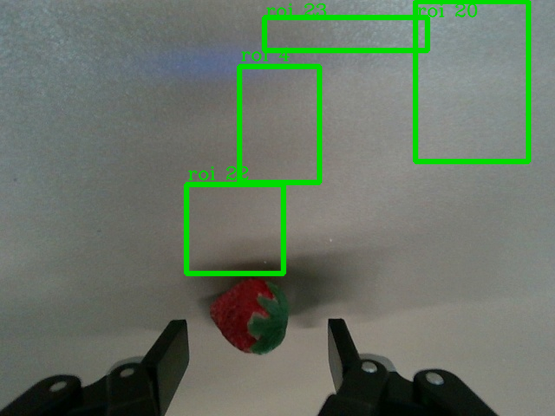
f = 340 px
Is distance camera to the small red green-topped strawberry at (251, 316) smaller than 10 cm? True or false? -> false
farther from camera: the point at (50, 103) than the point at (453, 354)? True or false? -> false
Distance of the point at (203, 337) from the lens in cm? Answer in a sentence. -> The point at (203, 337) is at a depth of 18 cm.
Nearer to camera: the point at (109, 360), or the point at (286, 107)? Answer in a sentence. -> When the point at (109, 360) and the point at (286, 107) are compared by distance to the camera, the closer is the point at (286, 107).
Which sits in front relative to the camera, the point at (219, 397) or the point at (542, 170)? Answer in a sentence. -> Comparing the point at (219, 397) with the point at (542, 170), the nearer to the camera is the point at (542, 170).
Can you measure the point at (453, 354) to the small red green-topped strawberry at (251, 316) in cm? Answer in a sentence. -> A straight line from the point at (453, 354) to the small red green-topped strawberry at (251, 316) would be 13 cm long.
